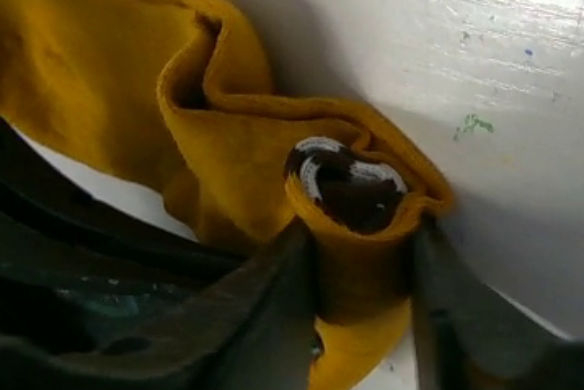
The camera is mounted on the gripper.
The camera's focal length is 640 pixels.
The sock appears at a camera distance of 18 centimeters.
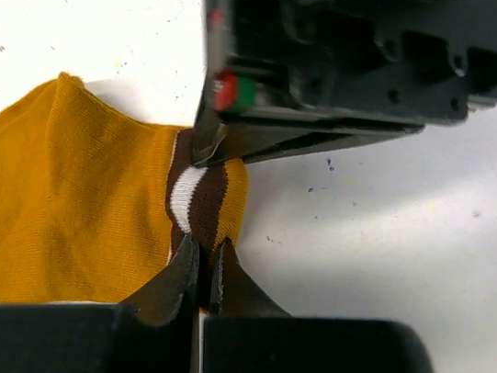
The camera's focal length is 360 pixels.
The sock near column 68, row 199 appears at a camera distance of 15 centimeters.
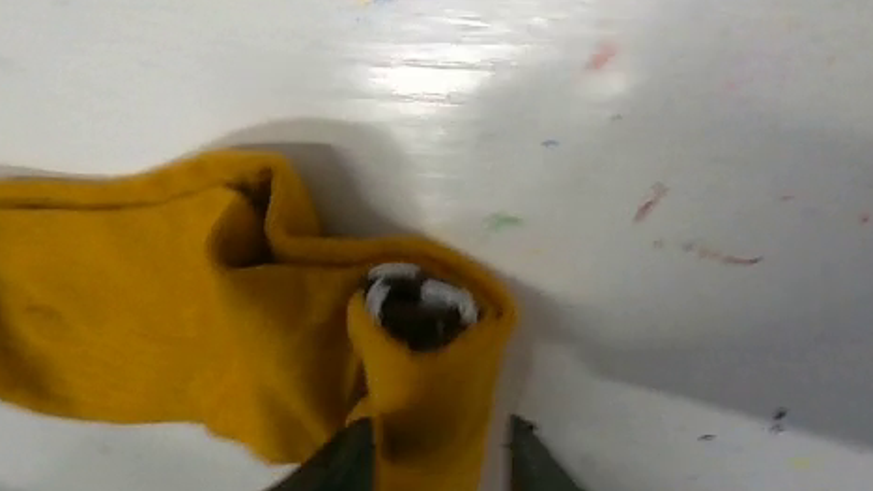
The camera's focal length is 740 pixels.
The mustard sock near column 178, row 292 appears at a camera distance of 20 centimeters.
